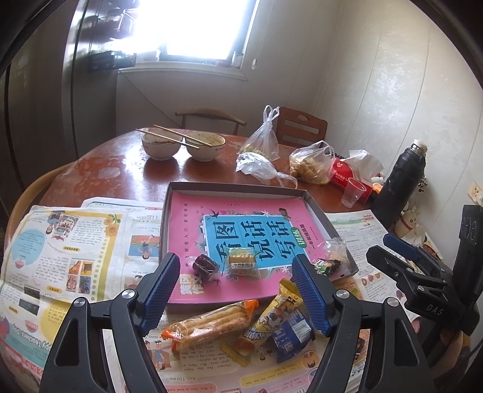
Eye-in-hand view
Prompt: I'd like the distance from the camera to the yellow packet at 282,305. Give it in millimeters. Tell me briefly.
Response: 170 mm or so.

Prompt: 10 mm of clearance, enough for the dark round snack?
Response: No.

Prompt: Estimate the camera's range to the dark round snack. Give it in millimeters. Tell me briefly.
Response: About 221 mm from the camera.

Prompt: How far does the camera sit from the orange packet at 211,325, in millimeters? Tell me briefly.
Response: About 157 mm.

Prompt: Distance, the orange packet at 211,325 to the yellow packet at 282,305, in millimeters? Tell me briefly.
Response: Looks like 75 mm.

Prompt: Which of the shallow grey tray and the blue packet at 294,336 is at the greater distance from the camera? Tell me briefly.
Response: the shallow grey tray

